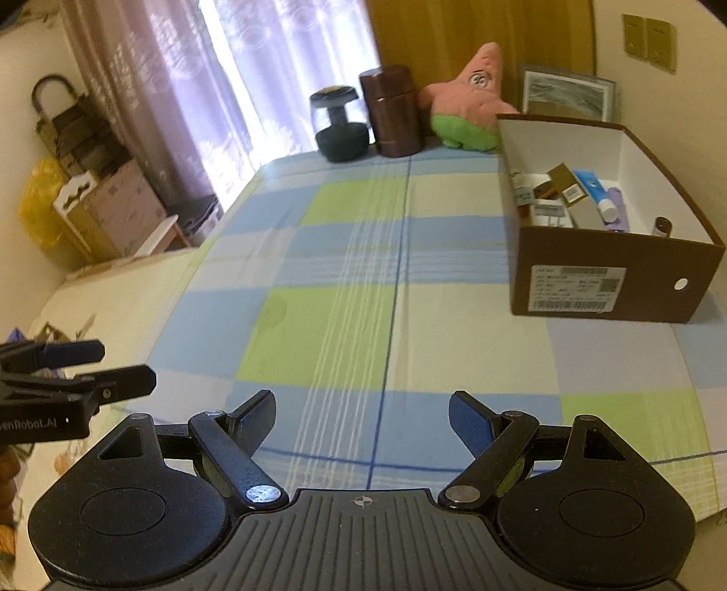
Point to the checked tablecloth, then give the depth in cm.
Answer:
(346, 282), 44.5 cm

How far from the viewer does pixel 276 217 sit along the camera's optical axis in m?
0.60

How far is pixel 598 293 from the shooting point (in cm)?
28.6

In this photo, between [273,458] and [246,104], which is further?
[246,104]

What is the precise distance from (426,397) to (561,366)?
14.1 cm

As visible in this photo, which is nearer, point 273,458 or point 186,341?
point 273,458

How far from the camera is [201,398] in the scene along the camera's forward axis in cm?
36.5

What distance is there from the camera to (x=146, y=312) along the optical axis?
0.97 m

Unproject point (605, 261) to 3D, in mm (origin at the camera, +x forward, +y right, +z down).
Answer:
(256, 227, -51)

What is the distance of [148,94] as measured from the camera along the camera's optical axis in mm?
1352

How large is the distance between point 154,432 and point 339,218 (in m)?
0.52

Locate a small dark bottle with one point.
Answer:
(661, 226)

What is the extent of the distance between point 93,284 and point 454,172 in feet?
5.35

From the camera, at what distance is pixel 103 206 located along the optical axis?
122.7 centimetres

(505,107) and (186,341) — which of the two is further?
(505,107)

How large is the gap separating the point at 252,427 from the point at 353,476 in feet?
0.66

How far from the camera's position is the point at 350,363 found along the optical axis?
359 millimetres

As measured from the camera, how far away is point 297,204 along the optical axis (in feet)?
2.02

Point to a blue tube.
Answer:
(595, 193)

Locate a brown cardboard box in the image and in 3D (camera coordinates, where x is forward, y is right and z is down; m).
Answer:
(609,277), at (0.267, 0.241, -0.037)

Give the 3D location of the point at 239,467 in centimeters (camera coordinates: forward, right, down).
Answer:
(6.7, -2.7, 3.3)
